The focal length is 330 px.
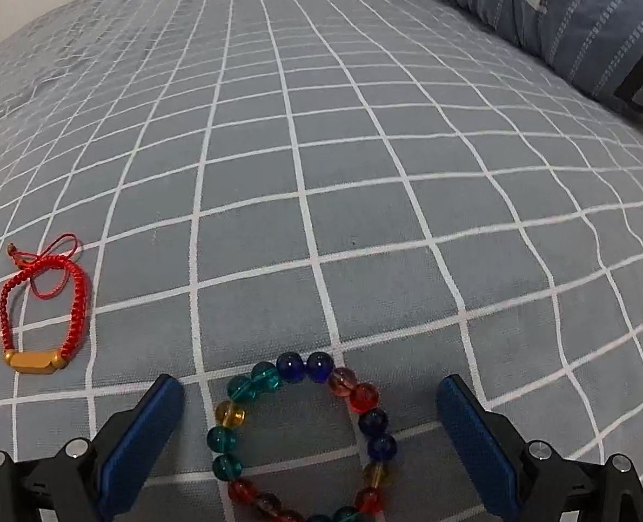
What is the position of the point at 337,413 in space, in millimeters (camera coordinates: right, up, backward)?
(6, -50, -102)

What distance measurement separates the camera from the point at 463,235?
5.42 inches

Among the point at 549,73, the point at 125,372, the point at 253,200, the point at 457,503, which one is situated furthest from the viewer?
the point at 549,73

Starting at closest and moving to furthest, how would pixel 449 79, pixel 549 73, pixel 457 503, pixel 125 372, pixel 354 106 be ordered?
pixel 457 503, pixel 125 372, pixel 354 106, pixel 449 79, pixel 549 73

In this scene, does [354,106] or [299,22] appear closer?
[354,106]

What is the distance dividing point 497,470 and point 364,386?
53 millimetres

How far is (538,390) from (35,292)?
232 mm

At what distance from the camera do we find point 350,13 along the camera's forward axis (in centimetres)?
35.9

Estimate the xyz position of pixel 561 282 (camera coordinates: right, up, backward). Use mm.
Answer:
(111, -7, -125)

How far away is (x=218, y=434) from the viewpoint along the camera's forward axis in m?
0.094

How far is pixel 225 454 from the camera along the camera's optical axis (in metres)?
0.091

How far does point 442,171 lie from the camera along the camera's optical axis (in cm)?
16.0

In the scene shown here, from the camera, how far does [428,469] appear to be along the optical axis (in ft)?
0.298

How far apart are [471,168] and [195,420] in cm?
17.4

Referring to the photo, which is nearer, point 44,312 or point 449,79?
point 44,312

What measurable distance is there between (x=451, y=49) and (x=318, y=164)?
0.265 meters

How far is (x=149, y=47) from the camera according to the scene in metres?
0.322

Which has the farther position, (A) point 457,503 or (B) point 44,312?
(B) point 44,312

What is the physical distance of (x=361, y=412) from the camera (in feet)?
0.332

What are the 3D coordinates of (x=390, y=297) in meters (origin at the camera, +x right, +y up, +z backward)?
(0.026, -0.013, -0.122)

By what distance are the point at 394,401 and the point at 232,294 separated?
7.1 cm

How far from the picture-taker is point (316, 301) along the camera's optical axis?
4.78 inches

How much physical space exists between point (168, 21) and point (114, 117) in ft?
1.070
